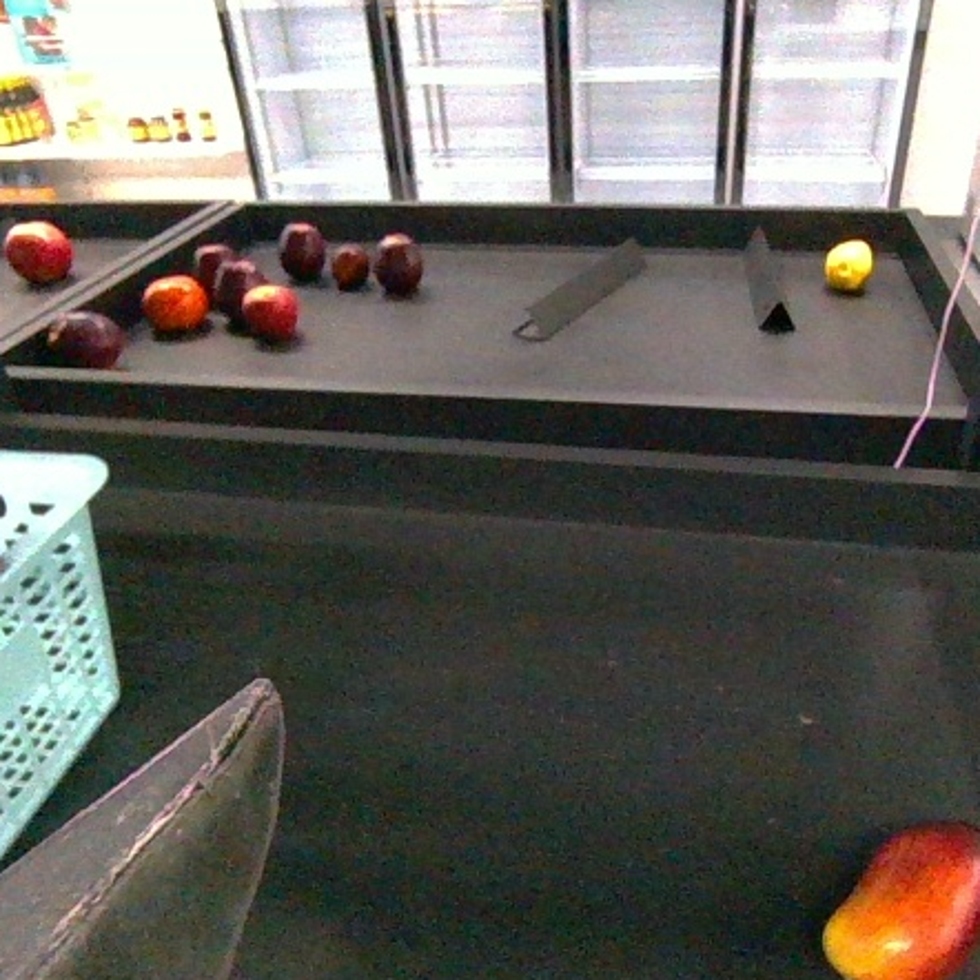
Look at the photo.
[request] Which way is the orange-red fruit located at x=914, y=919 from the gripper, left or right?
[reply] right
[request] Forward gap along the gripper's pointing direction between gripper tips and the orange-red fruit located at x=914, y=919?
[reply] 20.6 centimeters
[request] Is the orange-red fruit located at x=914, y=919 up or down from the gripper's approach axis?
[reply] down
